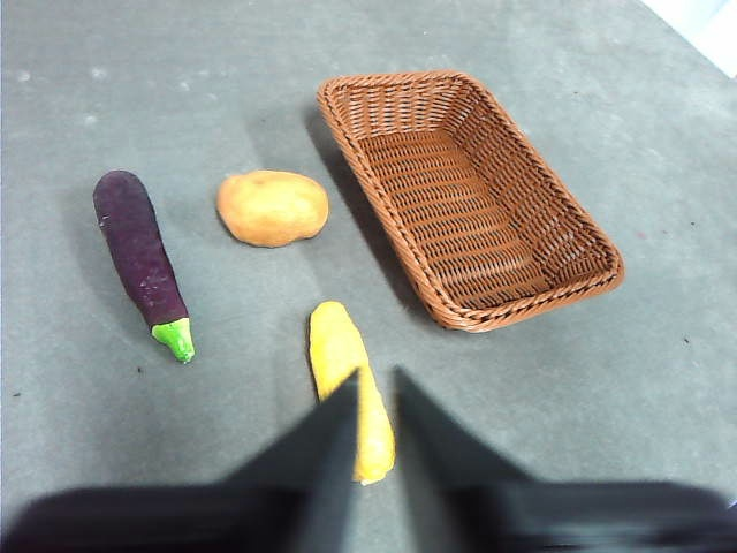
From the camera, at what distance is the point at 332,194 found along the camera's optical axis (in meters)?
0.513

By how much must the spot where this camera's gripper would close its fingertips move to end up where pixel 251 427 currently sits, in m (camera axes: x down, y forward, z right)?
(0.077, 0.229, -0.087)

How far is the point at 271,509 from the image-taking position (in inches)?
2.37

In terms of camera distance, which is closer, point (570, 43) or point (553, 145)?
point (553, 145)

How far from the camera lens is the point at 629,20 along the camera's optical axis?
37.37 inches

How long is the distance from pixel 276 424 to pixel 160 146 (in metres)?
0.292

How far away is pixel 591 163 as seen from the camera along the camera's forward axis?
65.2cm

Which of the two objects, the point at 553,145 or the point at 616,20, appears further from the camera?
the point at 616,20

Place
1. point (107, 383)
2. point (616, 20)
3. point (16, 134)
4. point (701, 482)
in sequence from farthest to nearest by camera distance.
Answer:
point (616, 20) > point (16, 134) > point (701, 482) > point (107, 383)

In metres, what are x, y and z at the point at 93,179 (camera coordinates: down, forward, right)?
(-0.085, 0.453, -0.244)

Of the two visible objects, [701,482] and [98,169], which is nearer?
[701,482]

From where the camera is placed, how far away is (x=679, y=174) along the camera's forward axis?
0.685 metres

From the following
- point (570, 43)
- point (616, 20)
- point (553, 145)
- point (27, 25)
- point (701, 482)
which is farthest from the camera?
point (616, 20)

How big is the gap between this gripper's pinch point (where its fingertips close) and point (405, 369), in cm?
29.0

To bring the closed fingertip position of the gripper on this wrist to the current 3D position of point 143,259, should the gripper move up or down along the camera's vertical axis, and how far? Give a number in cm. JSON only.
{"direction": "up", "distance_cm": 4.0}

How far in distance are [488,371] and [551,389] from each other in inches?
2.18

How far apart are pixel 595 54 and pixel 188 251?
28.45 inches

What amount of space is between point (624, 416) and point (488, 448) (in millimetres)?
409

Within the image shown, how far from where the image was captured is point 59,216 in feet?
1.386

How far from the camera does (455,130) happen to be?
596 mm

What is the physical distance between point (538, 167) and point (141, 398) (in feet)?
1.323

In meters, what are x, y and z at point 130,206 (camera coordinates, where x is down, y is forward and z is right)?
(-0.054, 0.399, -0.187)

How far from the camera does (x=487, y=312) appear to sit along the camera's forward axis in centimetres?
38.4

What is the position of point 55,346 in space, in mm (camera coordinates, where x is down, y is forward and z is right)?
(47, 361, -221)

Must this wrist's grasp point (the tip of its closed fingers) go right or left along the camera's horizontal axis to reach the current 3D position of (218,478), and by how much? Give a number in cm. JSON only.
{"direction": "left", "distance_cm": 10.2}

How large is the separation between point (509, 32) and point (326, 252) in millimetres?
547

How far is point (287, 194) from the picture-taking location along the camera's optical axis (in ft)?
1.387
